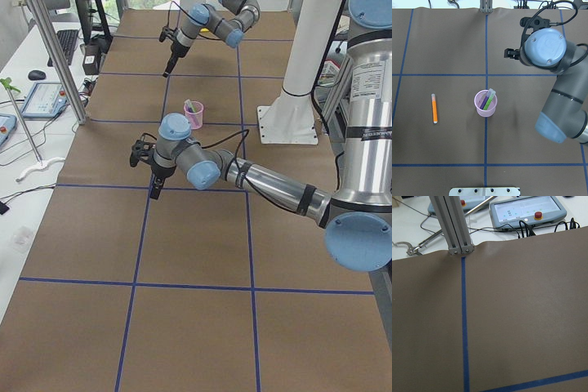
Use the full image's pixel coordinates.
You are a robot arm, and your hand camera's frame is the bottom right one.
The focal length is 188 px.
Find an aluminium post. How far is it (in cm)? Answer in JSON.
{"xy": [454, 225], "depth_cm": 46.9}
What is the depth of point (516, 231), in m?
0.744
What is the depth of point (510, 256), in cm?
52.0
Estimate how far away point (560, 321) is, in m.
0.388
